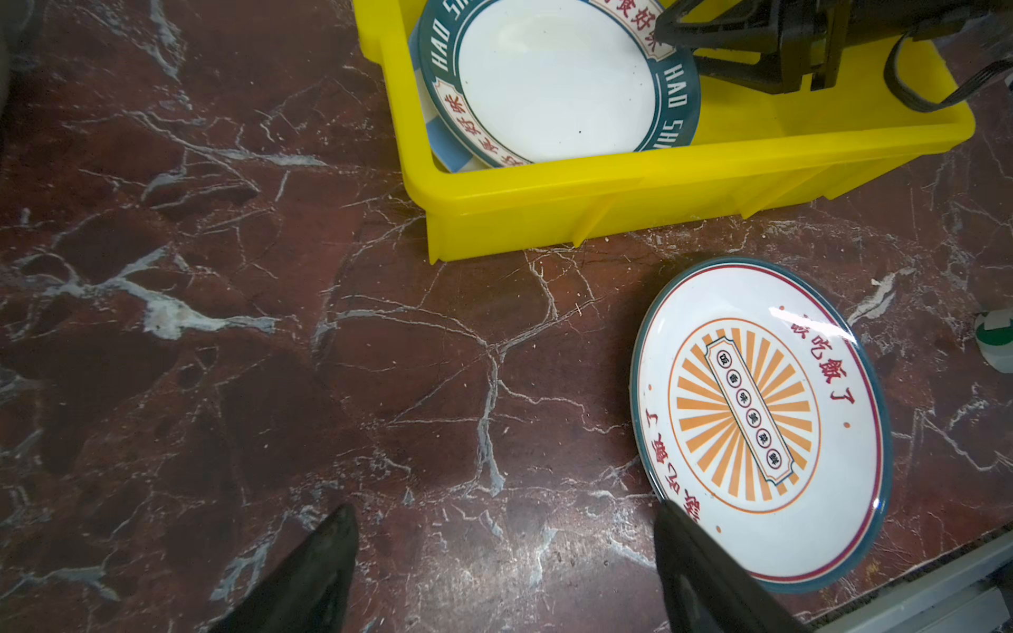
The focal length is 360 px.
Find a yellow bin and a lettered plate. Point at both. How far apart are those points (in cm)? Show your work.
Yellow bin: at (779, 150), depth: about 18.7 cm
Lettered plate: at (761, 425), depth: about 25.0 cm
Offset in the image plane: about 15.8 cm
Depth offset = 25.0 - 18.7 = 6.3 cm
Distance = sqrt(offset in the image plane^2 + depth offset^2) = sqrt(15.8^2 + 6.3^2) = 17.0 cm
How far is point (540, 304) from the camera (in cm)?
24.6
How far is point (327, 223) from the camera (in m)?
0.229
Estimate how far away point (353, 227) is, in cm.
23.2
